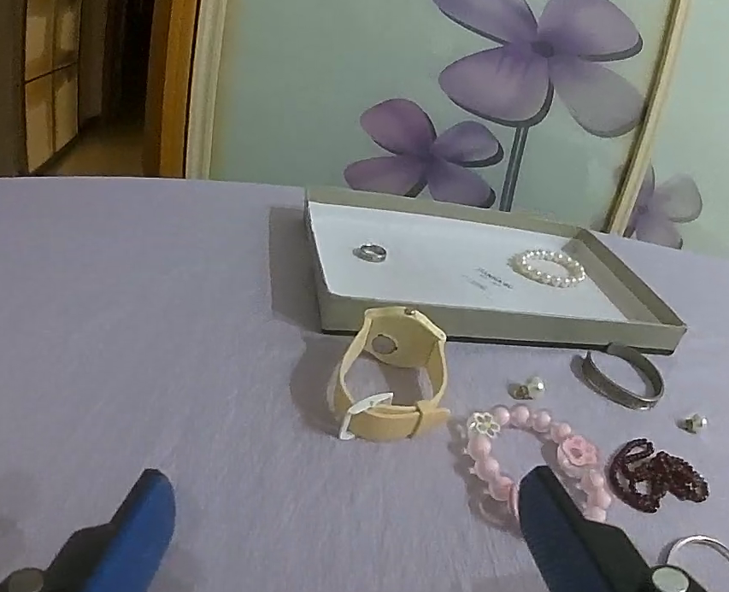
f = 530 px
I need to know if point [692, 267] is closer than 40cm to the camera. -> No.
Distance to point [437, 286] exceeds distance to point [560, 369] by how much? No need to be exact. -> Approximately 7cm.
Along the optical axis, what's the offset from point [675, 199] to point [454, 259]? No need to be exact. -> Approximately -60cm.
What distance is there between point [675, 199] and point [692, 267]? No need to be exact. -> Approximately 55cm.
